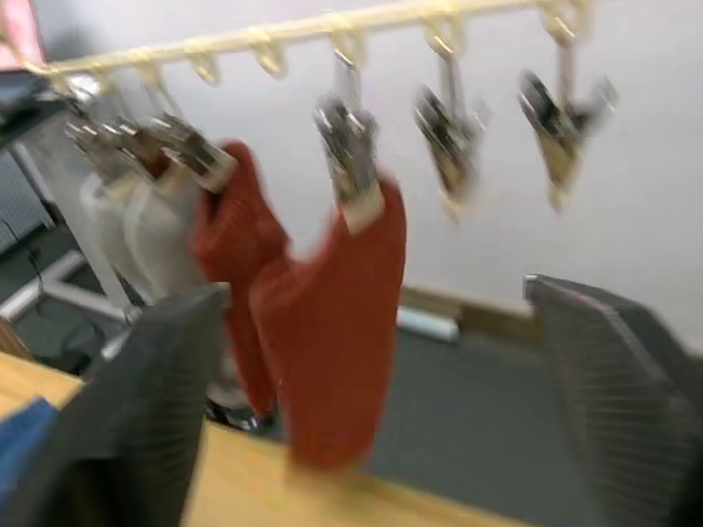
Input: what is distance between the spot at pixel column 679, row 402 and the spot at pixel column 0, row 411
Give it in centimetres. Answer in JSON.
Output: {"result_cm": 47.0}
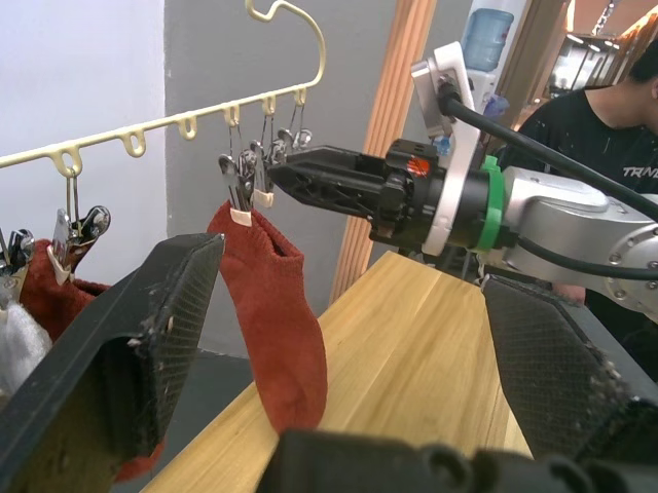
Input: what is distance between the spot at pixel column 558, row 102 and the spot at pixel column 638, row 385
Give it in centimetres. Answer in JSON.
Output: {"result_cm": 102.0}
